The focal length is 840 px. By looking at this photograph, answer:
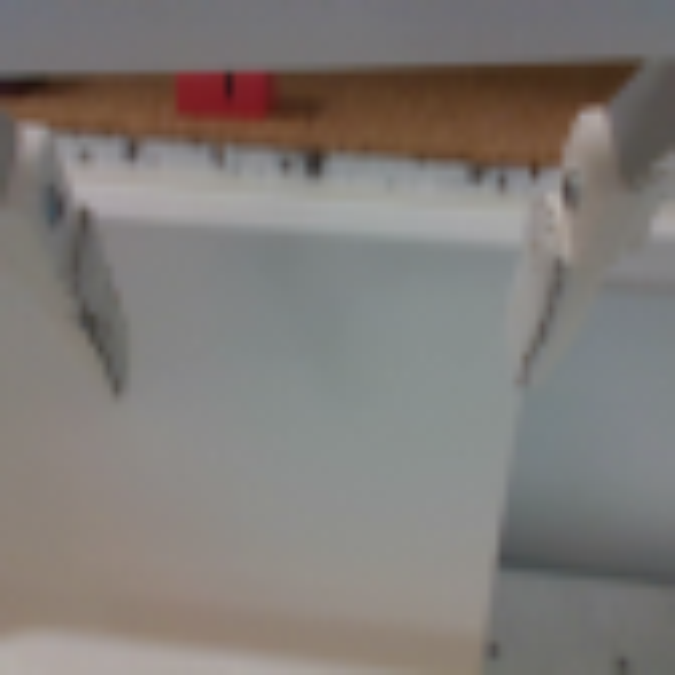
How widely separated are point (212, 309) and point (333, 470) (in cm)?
7.2

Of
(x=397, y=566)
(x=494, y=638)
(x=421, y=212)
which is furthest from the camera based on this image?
(x=494, y=638)

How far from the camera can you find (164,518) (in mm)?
313

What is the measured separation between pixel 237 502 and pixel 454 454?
81 millimetres

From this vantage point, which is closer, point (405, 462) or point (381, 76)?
point (405, 462)

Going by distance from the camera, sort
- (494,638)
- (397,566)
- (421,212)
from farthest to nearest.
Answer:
(494,638), (397,566), (421,212)

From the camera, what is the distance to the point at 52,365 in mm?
285

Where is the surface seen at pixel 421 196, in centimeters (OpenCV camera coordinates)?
(2.4, -4.6, 27.2)

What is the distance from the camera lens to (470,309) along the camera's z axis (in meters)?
0.26

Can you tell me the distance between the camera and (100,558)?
0.33 meters

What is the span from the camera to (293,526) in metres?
0.31

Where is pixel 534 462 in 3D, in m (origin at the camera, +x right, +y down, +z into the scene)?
(0.168, 0.110, 0.757)

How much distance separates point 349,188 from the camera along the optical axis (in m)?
0.28

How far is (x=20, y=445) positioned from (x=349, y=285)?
5.31 inches

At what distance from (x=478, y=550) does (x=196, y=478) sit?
4.13 inches

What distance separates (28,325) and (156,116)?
85 mm

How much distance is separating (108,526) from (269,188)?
0.464 ft

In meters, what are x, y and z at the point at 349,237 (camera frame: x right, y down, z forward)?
(0.001, -0.031, 0.255)

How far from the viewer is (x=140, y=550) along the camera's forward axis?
322mm

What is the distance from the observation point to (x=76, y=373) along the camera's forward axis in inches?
11.23

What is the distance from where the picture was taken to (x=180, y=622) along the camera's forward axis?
338 mm

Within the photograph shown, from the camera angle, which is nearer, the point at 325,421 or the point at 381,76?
the point at 325,421
